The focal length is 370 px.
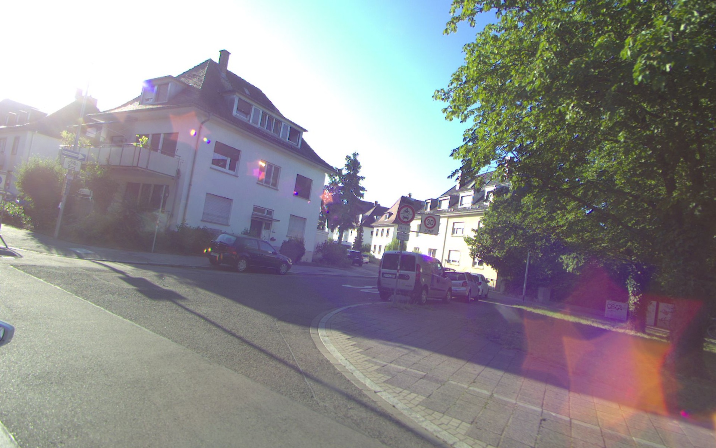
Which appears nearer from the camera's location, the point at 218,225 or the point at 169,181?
the point at 169,181

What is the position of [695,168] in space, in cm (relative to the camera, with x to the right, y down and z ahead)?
(729, -136, 799)

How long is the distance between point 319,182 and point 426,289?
15758 mm

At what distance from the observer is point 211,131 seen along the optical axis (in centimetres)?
1947

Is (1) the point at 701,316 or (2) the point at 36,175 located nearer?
(1) the point at 701,316

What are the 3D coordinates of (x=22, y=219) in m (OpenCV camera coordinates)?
(-16.43, -0.67, 17.95)

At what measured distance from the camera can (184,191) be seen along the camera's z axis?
60.9ft

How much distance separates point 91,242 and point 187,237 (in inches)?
142

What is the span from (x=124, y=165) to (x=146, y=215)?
3306 millimetres

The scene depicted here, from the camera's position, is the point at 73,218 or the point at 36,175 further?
the point at 36,175

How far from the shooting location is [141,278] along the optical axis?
9.08 meters

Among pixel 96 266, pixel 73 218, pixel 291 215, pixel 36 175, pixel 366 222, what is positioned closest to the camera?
pixel 96 266

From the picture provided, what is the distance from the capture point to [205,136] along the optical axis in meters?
19.2

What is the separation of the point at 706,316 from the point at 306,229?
2228cm

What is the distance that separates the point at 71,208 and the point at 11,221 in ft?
12.2

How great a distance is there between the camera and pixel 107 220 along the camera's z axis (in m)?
15.4

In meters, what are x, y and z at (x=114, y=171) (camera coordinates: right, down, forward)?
(-13.00, -3.20, 19.50)

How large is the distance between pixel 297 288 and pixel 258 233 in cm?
1154

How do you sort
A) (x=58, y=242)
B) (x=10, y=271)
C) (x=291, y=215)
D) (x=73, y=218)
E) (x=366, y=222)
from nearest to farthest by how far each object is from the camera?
(x=10, y=271) → (x=58, y=242) → (x=73, y=218) → (x=291, y=215) → (x=366, y=222)

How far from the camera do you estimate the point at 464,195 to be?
42657mm

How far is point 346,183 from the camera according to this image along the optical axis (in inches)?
1332

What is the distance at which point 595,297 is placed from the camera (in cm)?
2842

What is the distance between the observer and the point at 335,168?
33.2m
